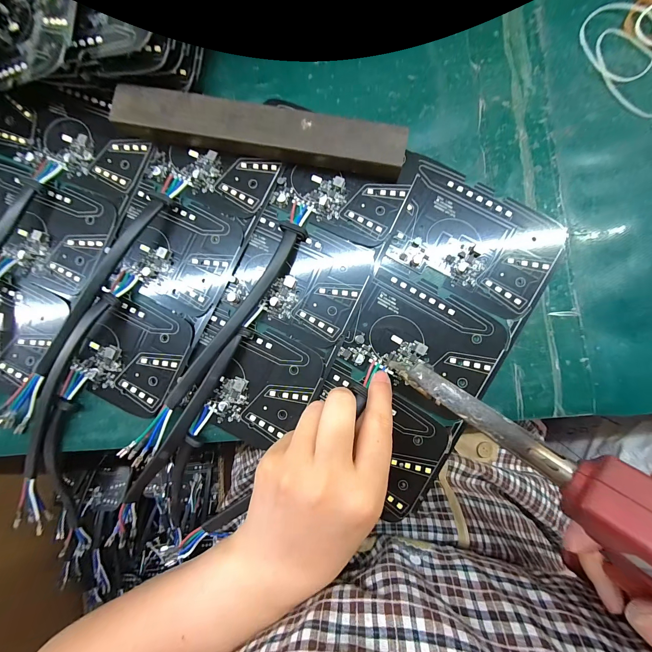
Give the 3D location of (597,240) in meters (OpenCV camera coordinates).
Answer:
(0.187, -0.059, 0.197)

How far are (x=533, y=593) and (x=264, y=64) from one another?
38.9 cm

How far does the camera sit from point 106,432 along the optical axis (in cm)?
20.9

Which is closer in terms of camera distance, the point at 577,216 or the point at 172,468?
the point at 577,216

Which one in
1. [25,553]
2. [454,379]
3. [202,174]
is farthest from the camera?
[25,553]

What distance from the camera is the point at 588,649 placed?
0.130 metres

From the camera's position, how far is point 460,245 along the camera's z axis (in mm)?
202

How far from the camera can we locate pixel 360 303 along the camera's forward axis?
0.668ft

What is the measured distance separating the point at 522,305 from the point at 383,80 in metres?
0.193

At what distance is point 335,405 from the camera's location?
0.513ft

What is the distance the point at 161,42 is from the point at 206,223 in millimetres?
116

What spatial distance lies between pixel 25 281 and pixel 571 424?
2.973 feet

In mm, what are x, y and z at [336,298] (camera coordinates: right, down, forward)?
(8, -19, 205)

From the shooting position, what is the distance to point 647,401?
0.188m

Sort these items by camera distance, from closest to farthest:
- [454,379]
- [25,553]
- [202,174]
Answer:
[454,379] < [202,174] < [25,553]

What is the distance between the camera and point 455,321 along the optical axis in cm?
19.9

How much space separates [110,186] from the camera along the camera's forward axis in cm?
22.1

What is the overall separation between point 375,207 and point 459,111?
0.093m

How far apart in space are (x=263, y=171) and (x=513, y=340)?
0.705 ft

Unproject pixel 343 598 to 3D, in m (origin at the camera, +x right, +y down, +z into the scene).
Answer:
(0.009, 0.142, 0.149)

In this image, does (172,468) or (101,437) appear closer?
(101,437)

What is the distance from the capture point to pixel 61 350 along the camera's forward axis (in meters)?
0.198
